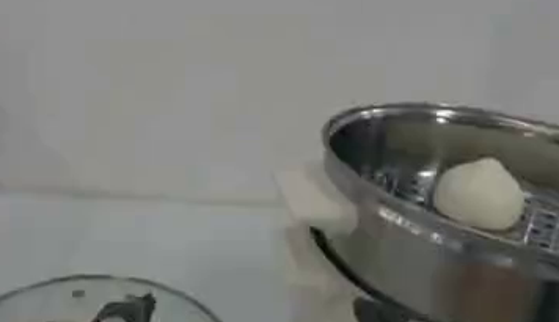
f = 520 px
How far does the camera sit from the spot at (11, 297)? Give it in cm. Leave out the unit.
50.8
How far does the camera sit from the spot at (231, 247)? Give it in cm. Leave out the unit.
65.2
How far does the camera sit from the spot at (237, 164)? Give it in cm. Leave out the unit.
73.8
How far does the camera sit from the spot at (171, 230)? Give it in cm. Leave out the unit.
67.4
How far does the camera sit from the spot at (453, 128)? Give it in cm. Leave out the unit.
53.2
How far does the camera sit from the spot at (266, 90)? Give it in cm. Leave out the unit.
69.6
